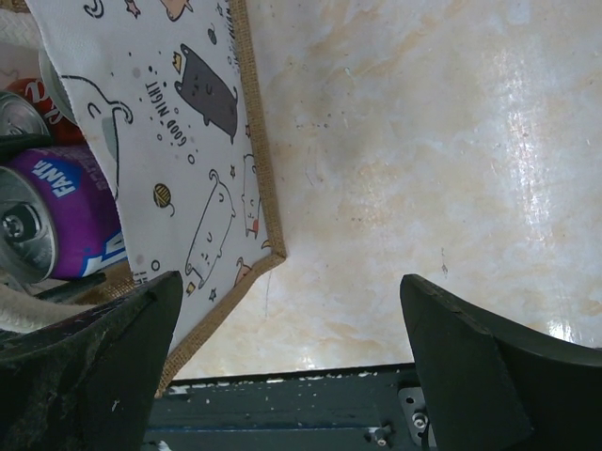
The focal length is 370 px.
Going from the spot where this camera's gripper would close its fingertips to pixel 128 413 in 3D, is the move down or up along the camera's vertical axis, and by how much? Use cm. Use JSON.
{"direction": "down", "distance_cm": 3.1}

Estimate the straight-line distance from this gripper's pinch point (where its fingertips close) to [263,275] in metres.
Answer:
0.189

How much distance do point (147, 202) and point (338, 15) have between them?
177 mm

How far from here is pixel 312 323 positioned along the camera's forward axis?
13.35 inches

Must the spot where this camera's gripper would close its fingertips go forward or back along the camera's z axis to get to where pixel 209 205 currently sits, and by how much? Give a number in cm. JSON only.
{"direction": "forward", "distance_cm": 6.4}

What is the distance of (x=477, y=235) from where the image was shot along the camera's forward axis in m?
0.268

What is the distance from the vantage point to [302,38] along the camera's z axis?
25.3cm

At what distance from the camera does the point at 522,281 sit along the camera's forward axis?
271 millimetres

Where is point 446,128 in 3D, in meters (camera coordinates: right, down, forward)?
(0.098, -0.068, 0.248)

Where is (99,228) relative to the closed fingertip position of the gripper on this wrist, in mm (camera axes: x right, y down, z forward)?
(-89, -20, 18)

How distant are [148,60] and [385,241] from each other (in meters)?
0.202

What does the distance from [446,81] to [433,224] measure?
0.099m

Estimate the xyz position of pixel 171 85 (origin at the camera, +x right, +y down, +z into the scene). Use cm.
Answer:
(-6.7, -7.4, 18.9)

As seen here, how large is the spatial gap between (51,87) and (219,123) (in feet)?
0.290

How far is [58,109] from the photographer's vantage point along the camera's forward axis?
7.35 inches

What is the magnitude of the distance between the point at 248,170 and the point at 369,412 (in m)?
0.258

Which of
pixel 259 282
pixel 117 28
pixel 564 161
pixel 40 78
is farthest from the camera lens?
pixel 259 282

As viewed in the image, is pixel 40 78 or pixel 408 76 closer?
pixel 40 78

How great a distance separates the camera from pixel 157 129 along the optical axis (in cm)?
17.6

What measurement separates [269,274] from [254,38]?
0.626 feet

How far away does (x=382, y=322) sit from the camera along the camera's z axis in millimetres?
317

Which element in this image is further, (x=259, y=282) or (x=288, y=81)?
(x=259, y=282)

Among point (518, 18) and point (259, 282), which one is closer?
point (518, 18)

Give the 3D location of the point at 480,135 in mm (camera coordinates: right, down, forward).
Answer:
(119, -62, 243)

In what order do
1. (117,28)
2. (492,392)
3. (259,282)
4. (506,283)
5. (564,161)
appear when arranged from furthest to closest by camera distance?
(259,282), (506,283), (564,161), (117,28), (492,392)

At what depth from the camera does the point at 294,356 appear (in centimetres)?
35.9

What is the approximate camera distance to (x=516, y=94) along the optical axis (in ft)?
0.752
